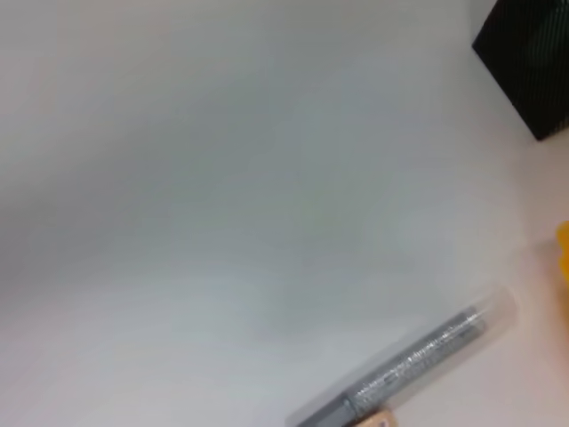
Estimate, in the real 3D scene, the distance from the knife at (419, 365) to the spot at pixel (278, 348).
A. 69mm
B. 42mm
A
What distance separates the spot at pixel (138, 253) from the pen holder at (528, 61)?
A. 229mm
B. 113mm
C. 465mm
A
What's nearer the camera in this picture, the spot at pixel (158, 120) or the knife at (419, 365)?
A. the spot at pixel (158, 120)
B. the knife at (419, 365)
B
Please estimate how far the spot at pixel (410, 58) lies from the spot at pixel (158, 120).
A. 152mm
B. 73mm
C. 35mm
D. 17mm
A
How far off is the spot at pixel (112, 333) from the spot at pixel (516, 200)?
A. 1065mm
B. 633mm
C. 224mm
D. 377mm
C
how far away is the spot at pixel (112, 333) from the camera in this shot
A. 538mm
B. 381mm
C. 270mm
C
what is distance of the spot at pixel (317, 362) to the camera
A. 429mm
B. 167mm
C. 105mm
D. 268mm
D
